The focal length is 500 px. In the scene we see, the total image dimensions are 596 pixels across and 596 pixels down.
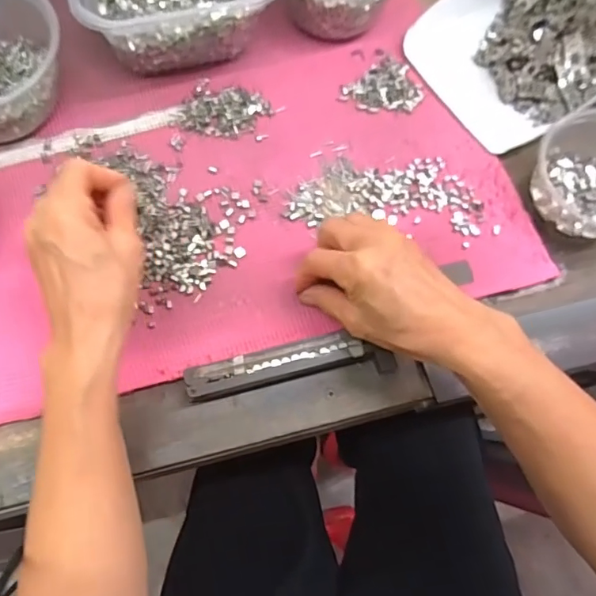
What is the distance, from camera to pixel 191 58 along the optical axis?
1.456ft

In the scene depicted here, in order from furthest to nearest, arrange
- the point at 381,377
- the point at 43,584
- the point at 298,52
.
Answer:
1. the point at 298,52
2. the point at 381,377
3. the point at 43,584

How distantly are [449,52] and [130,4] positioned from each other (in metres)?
0.294

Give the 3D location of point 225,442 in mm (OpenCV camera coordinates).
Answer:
(-55, 109, 364)

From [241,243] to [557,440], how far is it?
0.832 feet

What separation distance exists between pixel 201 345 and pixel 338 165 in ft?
0.642

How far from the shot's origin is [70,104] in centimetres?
43.9

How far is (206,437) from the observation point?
364 mm

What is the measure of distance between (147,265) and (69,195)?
0.105 m

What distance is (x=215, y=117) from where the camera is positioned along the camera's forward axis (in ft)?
1.462

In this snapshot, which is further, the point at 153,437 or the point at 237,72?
the point at 237,72

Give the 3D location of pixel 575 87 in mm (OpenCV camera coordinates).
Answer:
(231, -176, 481)

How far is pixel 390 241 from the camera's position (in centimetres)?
33.4

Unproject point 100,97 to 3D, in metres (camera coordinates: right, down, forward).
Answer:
(-0.180, -0.181, 0.449)

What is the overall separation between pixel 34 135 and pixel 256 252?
8.97 inches

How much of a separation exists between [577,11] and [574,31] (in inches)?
1.01

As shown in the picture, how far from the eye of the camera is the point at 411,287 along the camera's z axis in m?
0.321

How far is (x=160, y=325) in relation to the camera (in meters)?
0.375

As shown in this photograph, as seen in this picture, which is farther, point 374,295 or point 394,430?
point 394,430

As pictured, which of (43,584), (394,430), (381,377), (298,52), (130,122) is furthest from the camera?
(394,430)

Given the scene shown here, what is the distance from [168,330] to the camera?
0.376m

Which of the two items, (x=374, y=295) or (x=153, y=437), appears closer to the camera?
(x=374, y=295)

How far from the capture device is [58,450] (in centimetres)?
27.0
